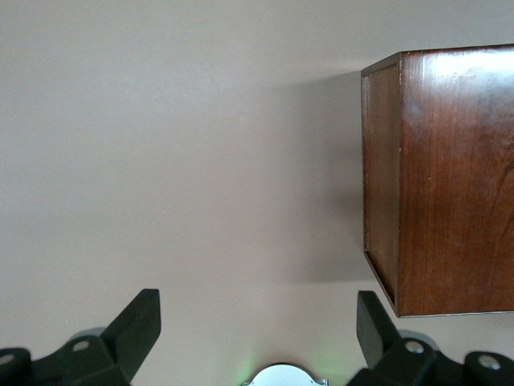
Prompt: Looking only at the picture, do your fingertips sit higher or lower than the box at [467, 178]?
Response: lower

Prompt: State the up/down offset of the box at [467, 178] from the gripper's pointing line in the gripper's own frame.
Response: 4.4 cm up

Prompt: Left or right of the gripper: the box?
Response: right

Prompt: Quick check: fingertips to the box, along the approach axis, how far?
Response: 25.3 cm

